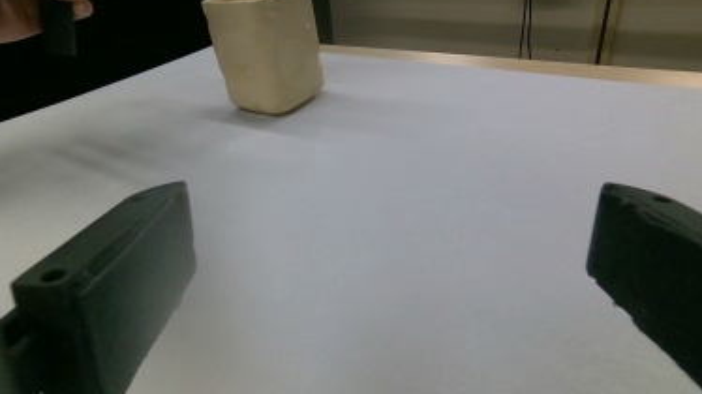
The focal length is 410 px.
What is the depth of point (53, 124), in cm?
45.9
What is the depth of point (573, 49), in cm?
133.8
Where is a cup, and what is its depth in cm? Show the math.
Pixel: (265, 47)
Edges: (218, 62), (318, 37)
Span in pixels = sqrt((318 - 218)^2 + (62 - 37)^2) = 103 px
True span ≈ 9.8 cm
Depth = focal length * true span / span in pixels = 410 * 9.8 / 103 = 39.0 cm
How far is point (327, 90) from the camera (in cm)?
43.8
